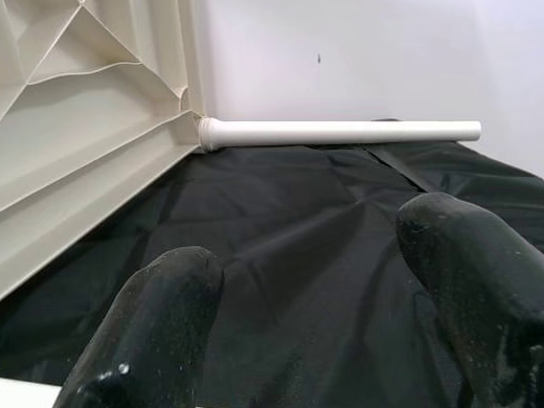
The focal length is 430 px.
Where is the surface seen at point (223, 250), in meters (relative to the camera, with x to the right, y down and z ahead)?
(-0.039, 0.037, 0.340)

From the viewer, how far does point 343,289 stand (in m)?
0.276

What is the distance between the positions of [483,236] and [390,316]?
190 millimetres

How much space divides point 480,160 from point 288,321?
0.362 metres

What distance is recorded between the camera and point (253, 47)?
0.602 meters

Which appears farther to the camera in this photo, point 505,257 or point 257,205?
point 257,205

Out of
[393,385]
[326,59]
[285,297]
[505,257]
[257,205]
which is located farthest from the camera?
[326,59]

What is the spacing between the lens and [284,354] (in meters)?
0.213

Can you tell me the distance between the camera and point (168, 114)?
493 mm

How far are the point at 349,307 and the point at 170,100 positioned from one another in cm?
33.9

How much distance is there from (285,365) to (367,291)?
93mm

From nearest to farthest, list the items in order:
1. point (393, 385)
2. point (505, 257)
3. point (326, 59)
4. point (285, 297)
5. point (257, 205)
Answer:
point (505, 257) → point (393, 385) → point (285, 297) → point (257, 205) → point (326, 59)

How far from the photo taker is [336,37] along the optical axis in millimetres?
604

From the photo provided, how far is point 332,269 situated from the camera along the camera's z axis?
0.304 m

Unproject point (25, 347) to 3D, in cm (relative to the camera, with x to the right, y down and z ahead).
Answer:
(-12.8, 7.5, 21.9)

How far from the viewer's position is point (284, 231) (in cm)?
36.8

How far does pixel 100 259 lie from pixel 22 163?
0.093 meters

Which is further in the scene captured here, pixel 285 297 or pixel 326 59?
pixel 326 59

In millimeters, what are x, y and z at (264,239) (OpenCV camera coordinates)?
(-7, 29, 356)

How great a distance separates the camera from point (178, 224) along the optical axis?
39.1cm

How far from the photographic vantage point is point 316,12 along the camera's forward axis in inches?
23.20

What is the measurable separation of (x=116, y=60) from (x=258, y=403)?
1.038 ft

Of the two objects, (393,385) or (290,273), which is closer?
(393,385)
